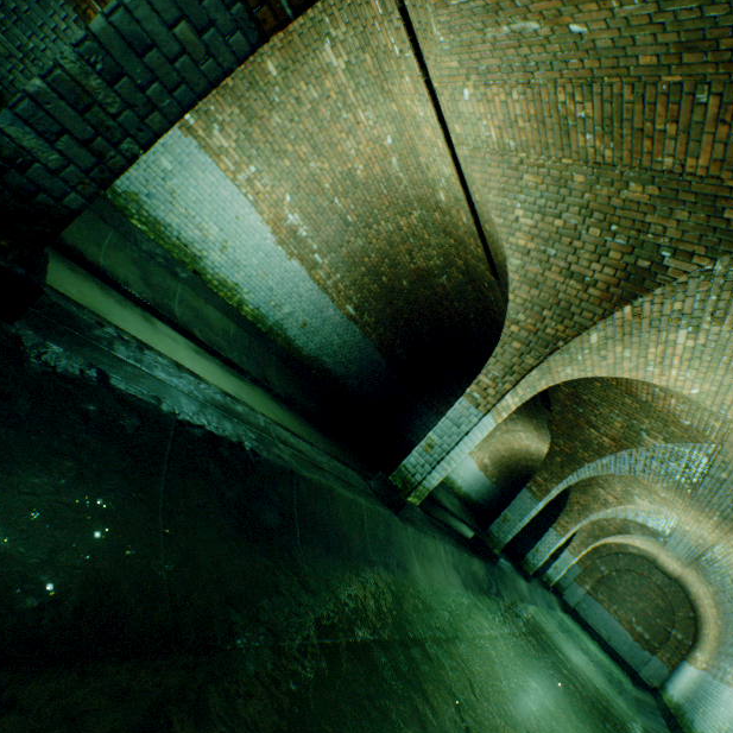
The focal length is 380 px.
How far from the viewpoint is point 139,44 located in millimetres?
1690

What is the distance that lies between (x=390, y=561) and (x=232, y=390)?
327 centimetres

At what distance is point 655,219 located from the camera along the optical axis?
387 cm

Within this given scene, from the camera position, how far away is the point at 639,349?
5.02 m

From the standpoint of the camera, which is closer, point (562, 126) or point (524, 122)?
point (562, 126)

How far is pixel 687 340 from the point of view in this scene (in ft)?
15.2

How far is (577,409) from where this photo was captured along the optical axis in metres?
8.61

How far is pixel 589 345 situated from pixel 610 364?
675 millimetres

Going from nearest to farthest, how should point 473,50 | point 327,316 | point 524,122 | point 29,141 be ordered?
1. point 29,141
2. point 473,50
3. point 524,122
4. point 327,316

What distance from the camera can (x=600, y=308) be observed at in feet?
15.0

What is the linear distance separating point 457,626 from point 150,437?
14.2 ft

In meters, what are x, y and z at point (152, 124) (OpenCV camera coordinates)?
(-1.04, -1.18, 1.85)

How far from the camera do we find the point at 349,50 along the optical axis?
539 cm

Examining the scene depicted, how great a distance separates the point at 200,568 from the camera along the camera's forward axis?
6.67ft

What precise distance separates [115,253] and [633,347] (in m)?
7.47

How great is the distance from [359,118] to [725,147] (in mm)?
4963

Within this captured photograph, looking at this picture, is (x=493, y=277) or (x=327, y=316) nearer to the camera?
(x=493, y=277)

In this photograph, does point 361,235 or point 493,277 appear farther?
point 361,235

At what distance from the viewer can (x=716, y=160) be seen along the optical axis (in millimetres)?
3171

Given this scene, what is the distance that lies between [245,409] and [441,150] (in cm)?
472

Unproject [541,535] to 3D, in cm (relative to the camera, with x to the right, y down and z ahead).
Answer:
(989, 957, 2152)

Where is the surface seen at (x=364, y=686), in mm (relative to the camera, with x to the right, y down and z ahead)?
(-17, 2155, 2565)

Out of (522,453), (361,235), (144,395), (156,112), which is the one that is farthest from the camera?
(522,453)
